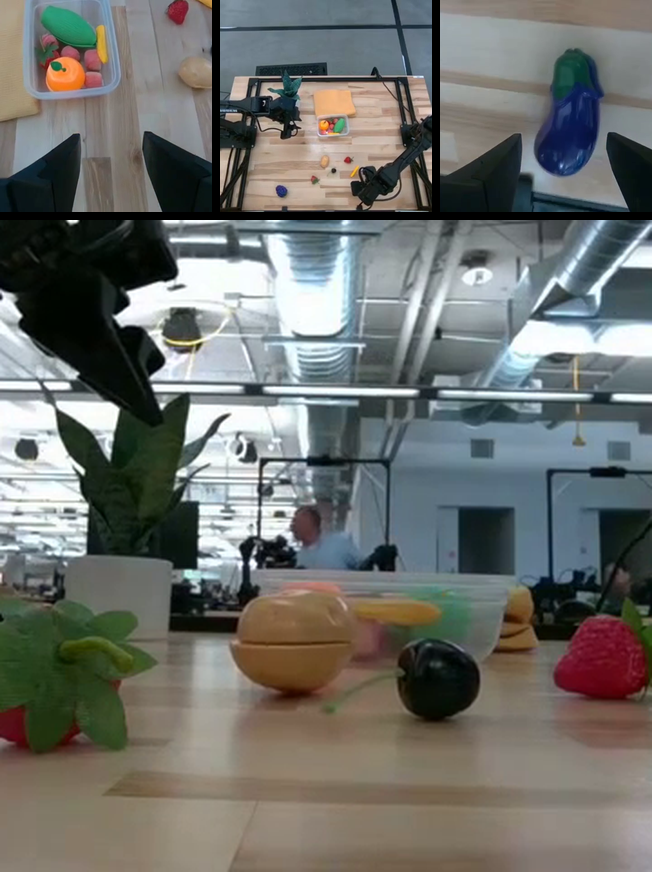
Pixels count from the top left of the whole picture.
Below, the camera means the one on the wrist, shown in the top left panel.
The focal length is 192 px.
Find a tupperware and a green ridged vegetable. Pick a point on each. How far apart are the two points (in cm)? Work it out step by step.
Tupperware: pixel (112, 70), depth ≈ 24.9 cm
Green ridged vegetable: pixel (69, 26), depth ≈ 27.5 cm
Gap across the image ≈ 9.2 cm
Depth gap = 27.5 - 24.9 = 2.6 cm
Straight-line distance = √(gap across the image² + depth gap²) = √(9.2² + 2.6²) = 9.6 cm
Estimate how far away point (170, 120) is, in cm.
27.6
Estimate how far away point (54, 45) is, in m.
0.277
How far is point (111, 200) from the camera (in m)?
0.243
